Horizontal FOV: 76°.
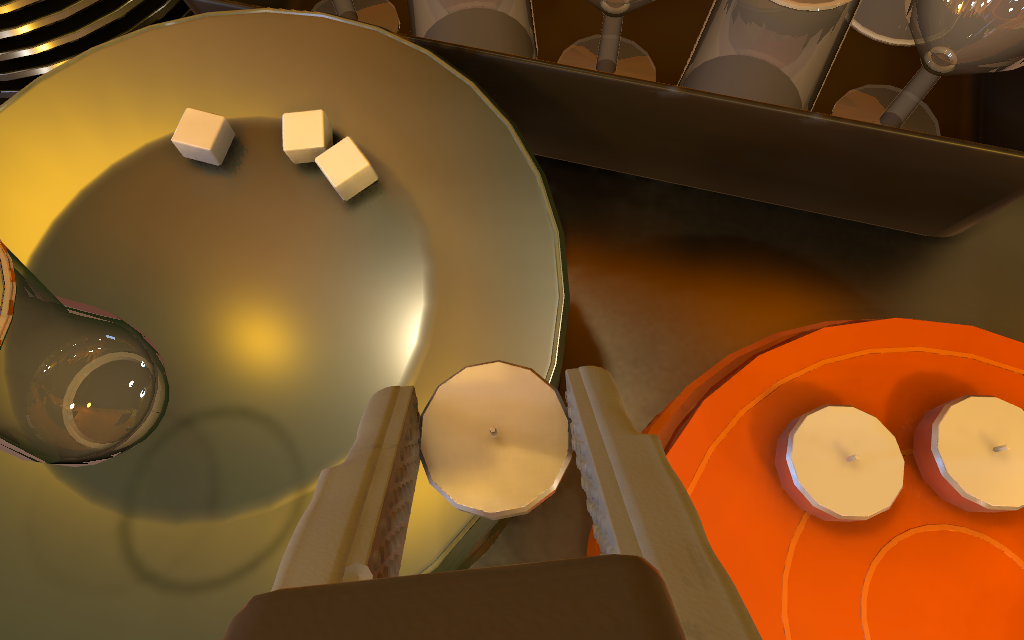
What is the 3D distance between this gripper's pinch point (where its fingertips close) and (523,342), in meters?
0.055

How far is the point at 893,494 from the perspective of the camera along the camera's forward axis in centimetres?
21.0

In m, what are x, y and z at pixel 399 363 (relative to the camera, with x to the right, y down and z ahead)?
(-0.039, 0.015, 0.228)

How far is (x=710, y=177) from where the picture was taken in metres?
0.350

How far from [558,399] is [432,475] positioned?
3.5 cm

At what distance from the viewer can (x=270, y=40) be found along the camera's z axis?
0.877 feet

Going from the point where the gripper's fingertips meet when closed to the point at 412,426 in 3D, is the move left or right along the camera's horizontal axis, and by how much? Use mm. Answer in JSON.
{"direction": "left", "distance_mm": 19}

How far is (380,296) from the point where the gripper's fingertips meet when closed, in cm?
8.7

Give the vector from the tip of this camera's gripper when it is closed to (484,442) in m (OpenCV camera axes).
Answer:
(-0.002, 0.007, -0.010)

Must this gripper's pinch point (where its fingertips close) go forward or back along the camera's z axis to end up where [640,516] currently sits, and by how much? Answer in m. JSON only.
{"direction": "back", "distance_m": 0.064}

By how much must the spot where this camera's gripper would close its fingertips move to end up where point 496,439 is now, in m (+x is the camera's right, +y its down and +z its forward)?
(0.001, 0.006, -0.010)

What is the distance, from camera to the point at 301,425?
22.2 centimetres

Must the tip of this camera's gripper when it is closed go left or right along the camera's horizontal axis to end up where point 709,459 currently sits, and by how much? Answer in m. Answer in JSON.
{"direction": "right", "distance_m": 0.074}

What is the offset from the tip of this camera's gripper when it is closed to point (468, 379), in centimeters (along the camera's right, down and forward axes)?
(-0.6, -0.7, -0.5)

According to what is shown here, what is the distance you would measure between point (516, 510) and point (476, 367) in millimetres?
35

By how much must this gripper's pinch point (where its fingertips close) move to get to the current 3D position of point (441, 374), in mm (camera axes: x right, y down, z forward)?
(-19, -3, 57)

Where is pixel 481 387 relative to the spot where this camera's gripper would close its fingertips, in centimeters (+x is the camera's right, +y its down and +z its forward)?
(-0.3, -0.5, -0.6)

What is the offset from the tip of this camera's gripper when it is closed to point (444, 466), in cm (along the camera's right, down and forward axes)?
(-1.1, 1.3, -1.2)

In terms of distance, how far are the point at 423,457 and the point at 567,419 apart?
0.035 meters

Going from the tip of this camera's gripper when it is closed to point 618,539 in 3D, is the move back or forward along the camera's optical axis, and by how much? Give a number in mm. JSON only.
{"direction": "back", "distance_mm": 67}
